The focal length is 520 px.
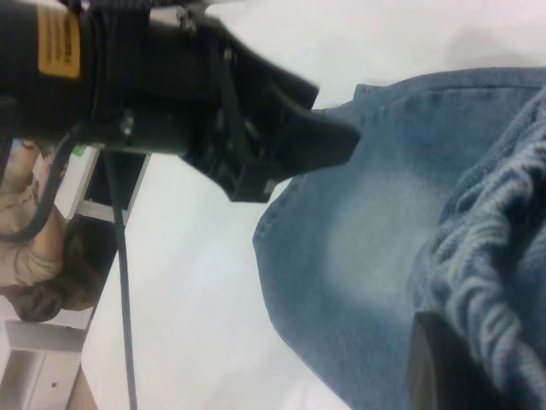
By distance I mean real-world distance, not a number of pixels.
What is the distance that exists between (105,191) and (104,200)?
28 mm

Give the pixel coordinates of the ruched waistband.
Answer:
(499,248)

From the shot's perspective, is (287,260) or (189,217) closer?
(287,260)

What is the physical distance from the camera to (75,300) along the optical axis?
1896mm

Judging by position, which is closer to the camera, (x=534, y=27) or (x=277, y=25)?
(x=534, y=27)

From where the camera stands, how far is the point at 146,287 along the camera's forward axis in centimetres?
71.4

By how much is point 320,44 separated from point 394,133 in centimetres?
24.6

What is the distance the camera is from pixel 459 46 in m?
0.42

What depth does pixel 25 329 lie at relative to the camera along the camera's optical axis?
10.501ft

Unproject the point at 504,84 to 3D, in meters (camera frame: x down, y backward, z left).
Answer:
(-0.075, -0.313, -0.141)

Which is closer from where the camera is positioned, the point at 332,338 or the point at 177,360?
the point at 332,338

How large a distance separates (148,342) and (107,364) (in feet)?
0.40

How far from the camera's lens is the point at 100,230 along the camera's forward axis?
73.63 inches

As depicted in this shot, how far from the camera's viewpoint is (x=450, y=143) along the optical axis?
1.098 ft

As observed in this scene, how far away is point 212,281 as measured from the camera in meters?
0.58

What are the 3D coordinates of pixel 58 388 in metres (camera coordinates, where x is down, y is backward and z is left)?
(1.103, -3.242, 1.304)

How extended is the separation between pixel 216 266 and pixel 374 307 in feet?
0.88

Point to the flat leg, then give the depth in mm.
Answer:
(367, 231), 374 mm

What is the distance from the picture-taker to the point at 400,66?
0.47 m
